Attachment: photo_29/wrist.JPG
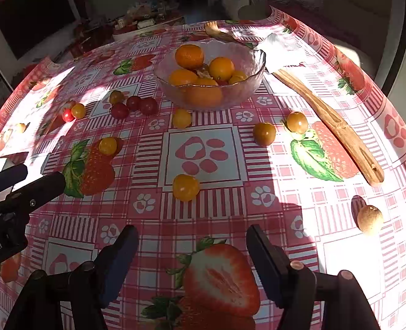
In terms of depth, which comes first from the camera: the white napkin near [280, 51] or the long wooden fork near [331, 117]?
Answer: The long wooden fork is in front.
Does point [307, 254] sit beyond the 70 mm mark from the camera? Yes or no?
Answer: Yes
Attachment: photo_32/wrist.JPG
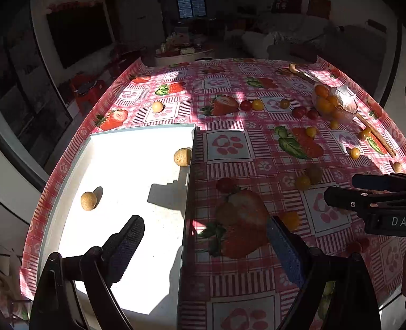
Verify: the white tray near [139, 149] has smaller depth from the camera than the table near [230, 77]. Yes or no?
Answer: Yes
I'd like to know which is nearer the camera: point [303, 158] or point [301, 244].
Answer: Point [301, 244] sits closer.
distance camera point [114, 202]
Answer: About 199 mm.
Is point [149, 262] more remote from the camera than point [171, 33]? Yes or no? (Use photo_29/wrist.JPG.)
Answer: No
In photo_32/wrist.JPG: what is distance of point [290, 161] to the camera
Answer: Approximately 218 mm.
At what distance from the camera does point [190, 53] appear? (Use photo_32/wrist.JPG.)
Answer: Somewhere near 1448 mm.
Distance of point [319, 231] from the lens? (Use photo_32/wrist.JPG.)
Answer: Approximately 149 mm.
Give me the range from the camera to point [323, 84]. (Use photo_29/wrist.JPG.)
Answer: Somewhere near 223 mm.
